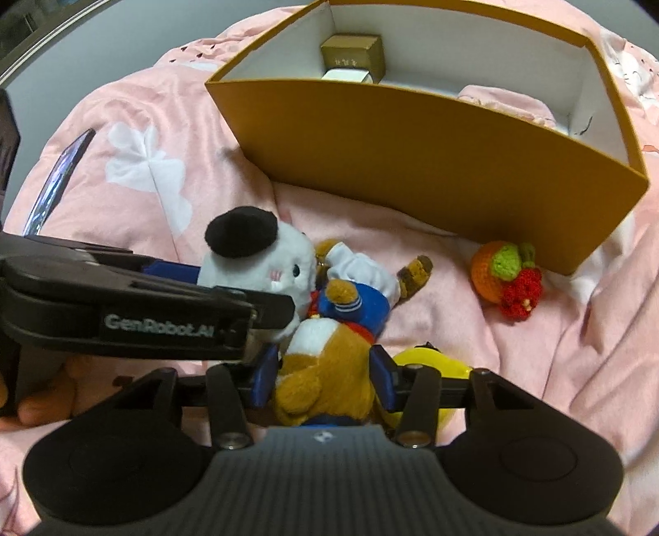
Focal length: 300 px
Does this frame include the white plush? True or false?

true

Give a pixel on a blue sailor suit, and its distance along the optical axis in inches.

(370, 311), 7 inches

